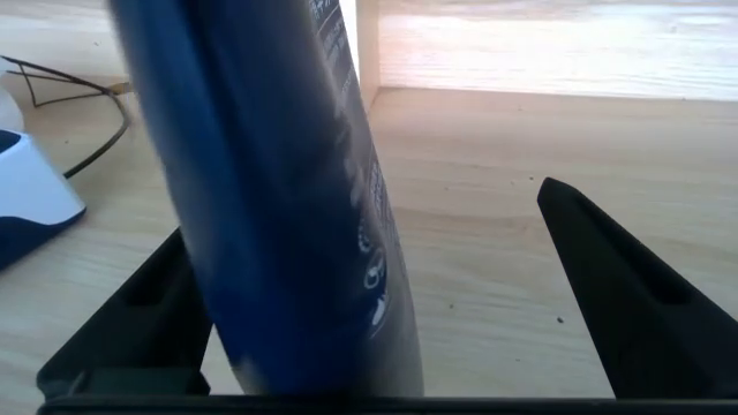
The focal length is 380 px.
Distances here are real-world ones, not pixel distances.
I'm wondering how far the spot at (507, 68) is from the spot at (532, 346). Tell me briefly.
About 312 mm apart.
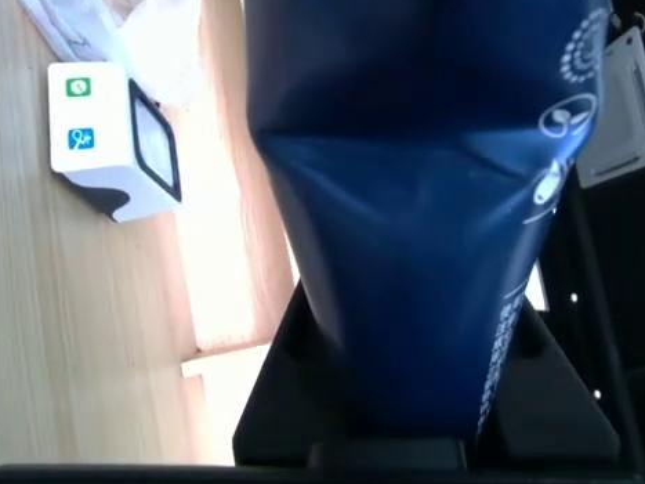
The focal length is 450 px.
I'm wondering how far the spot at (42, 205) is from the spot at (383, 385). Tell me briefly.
About 348 mm apart.
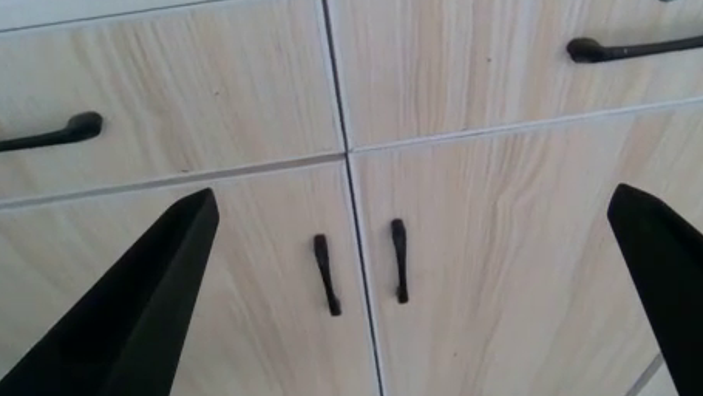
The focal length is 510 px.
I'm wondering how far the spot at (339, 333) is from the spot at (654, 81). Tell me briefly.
About 448 mm apart.
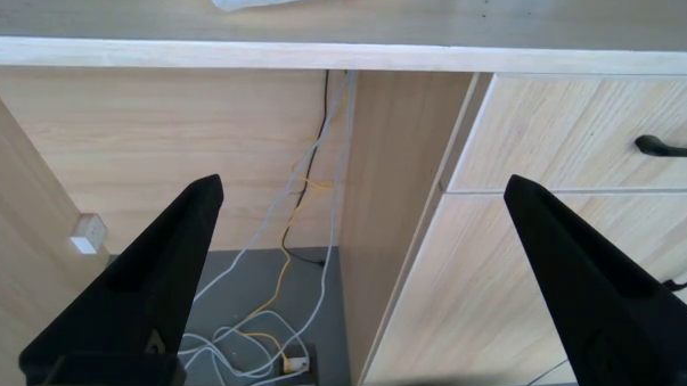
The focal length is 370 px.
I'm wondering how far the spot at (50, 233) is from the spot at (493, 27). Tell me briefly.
About 1078 mm apart.
